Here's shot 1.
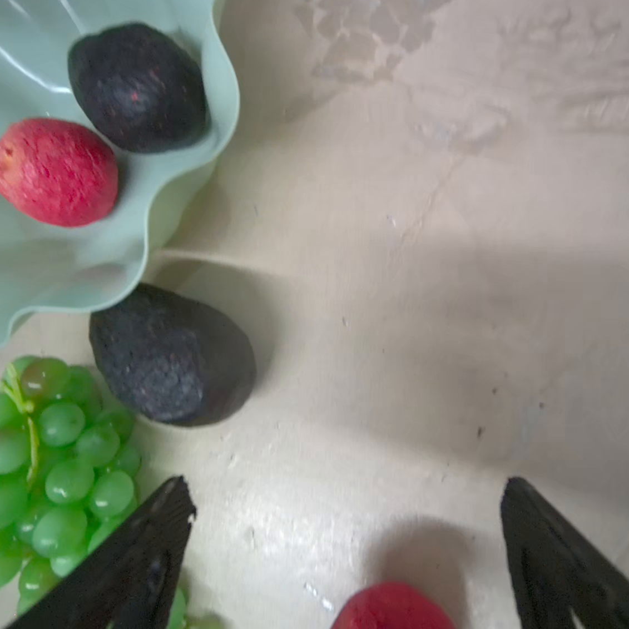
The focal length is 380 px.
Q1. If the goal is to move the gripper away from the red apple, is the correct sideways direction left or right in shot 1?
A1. Right

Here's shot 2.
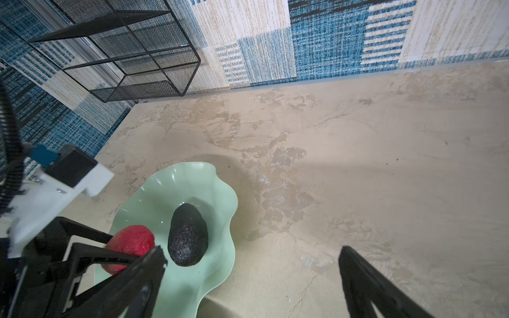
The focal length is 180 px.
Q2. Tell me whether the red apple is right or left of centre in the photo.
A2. Left

